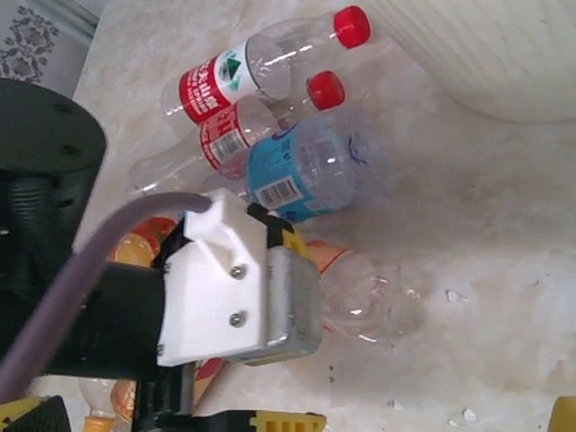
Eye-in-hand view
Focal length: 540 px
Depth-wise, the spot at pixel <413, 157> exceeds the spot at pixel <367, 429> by 0.05 metres.
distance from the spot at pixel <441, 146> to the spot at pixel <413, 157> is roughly 0.02 metres
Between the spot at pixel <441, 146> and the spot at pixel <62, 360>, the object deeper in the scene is the spot at pixel <441, 146>.
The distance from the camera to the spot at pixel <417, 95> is 0.42 metres.
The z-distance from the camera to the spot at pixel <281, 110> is 0.49 metres.
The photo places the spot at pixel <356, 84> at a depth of 0.46 metres.
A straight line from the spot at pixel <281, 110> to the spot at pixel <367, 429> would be 0.29 metres long.
